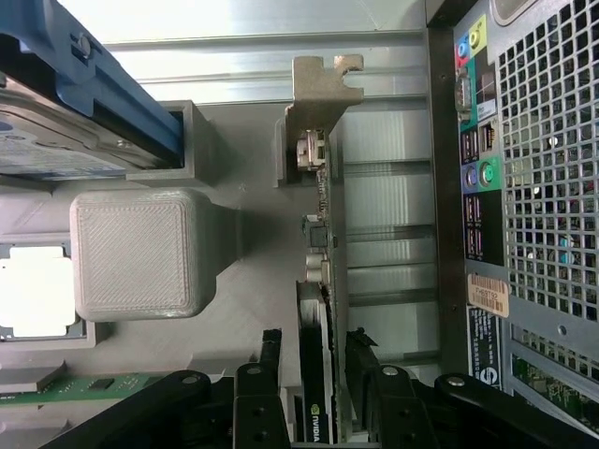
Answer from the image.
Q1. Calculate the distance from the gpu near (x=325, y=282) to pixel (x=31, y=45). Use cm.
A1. 11.2

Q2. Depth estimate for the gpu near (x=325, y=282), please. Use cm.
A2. 14.4

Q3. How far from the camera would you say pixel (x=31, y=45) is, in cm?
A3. 7.2

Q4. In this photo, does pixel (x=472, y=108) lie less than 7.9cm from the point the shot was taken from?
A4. No.

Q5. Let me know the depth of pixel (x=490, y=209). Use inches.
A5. 7.2

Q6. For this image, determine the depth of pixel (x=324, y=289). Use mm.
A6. 146

